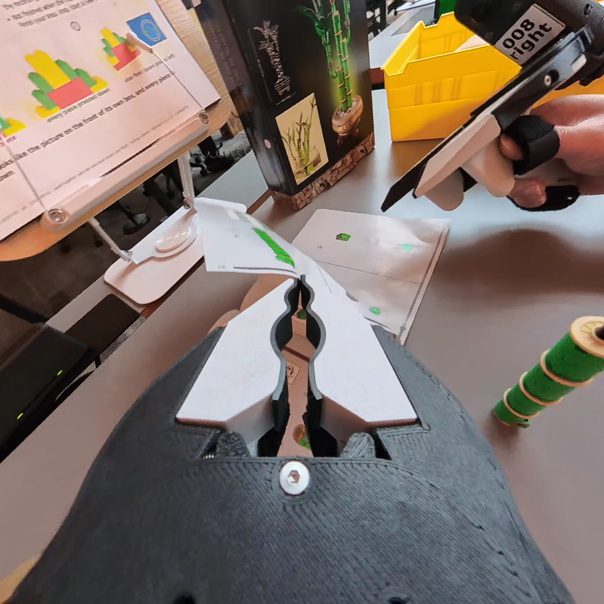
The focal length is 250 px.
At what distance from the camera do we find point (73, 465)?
9.20 inches

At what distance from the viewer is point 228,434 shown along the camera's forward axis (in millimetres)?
61

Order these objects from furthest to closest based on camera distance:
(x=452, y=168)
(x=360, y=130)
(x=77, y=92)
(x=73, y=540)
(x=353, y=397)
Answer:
(x=360, y=130)
(x=77, y=92)
(x=452, y=168)
(x=353, y=397)
(x=73, y=540)

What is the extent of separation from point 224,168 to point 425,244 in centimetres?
251.0

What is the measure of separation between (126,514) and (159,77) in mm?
390

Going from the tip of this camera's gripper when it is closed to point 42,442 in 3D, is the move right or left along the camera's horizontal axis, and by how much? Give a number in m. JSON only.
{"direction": "left", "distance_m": 0.264}

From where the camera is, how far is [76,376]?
30.5cm

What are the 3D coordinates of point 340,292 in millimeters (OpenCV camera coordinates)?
(33, -8, 217)

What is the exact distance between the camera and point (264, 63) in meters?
0.261

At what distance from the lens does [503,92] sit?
195mm

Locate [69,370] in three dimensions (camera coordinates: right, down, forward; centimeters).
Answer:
(-28.1, 8.3, 30.6)

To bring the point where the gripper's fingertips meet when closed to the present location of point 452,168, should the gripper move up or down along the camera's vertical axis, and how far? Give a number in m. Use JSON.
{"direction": "up", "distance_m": 0.081}

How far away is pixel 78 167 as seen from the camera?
24.4 centimetres

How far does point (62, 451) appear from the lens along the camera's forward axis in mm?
246

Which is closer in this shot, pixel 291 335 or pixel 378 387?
pixel 378 387

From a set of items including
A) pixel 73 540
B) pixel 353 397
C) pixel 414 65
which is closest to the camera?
pixel 73 540

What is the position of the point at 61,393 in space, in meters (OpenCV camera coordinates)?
(-0.285, 0.108, 0.301)

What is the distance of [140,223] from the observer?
216.4 centimetres

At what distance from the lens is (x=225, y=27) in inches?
9.37

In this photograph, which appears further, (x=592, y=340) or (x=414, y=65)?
(x=414, y=65)

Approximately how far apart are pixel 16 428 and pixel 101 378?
96 millimetres

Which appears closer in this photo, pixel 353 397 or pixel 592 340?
pixel 353 397

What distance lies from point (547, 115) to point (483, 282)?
0.137 metres

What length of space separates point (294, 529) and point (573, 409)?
214 millimetres

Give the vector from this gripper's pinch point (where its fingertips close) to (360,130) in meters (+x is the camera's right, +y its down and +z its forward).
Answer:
(0.089, -0.248, 0.234)

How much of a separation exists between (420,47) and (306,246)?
45.1cm

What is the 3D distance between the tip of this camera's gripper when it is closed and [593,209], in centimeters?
30.8
